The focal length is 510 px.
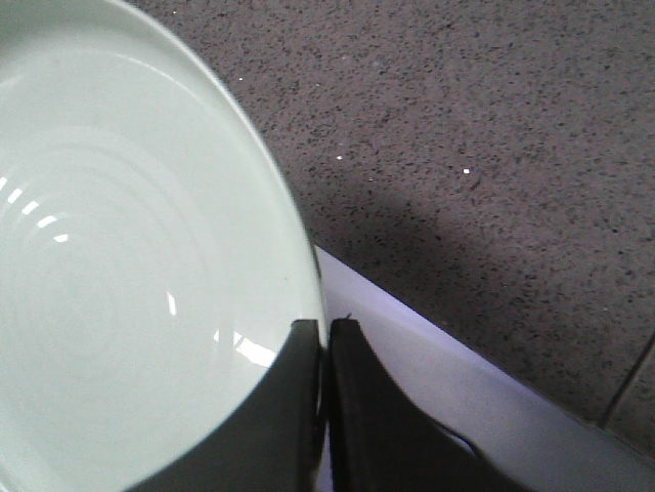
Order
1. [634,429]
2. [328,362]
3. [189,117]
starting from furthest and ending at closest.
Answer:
1. [634,429]
2. [189,117]
3. [328,362]

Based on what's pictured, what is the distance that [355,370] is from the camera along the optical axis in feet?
0.299

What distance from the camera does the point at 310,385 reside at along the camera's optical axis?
86 millimetres

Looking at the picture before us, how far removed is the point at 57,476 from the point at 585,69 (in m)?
0.281

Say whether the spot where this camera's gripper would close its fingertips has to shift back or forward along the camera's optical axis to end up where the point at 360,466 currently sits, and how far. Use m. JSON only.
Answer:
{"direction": "back", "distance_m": 0.057}

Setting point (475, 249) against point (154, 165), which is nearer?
point (154, 165)

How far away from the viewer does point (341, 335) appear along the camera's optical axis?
0.344 ft

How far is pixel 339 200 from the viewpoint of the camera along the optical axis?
11.24 inches

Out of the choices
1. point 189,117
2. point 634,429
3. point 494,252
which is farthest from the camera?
point 494,252

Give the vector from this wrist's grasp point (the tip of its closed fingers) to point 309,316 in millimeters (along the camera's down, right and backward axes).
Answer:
(-10, -4, -1)

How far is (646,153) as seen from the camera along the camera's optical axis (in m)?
0.236

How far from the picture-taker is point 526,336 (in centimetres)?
23.1

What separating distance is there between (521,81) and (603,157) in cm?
5.8

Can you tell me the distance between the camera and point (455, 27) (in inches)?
11.41

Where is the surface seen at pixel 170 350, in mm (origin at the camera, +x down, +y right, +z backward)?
(32, -41, -134)

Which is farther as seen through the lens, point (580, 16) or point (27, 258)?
point (580, 16)

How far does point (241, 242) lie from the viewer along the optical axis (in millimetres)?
128

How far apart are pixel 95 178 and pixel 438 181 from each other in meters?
0.177

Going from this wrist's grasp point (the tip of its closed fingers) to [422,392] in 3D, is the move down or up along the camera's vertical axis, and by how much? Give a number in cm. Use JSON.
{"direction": "down", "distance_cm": 4.1}

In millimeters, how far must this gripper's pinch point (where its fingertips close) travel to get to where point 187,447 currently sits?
46

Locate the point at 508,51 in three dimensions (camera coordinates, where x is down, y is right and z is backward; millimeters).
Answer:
(-97, 98, -274)

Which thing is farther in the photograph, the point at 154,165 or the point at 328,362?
the point at 154,165

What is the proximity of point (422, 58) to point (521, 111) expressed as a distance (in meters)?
0.067

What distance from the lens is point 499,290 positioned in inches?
9.46

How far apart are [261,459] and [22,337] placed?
120 millimetres

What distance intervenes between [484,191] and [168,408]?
0.184m

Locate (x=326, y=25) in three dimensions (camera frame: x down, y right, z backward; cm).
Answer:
(-13.2, 0.0, -32.4)
